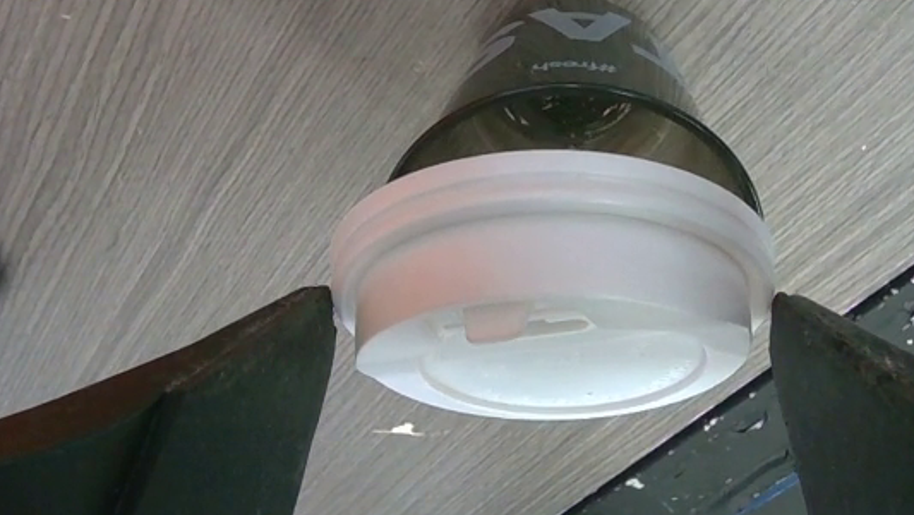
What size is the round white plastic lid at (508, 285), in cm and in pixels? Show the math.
Physical size ≈ 8.1 cm
Edges: (335, 285), (772, 285)
Apparent size = 772 - 335 = 437 px
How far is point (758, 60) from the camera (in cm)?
24.3
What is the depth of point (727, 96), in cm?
25.0
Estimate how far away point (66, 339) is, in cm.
31.8
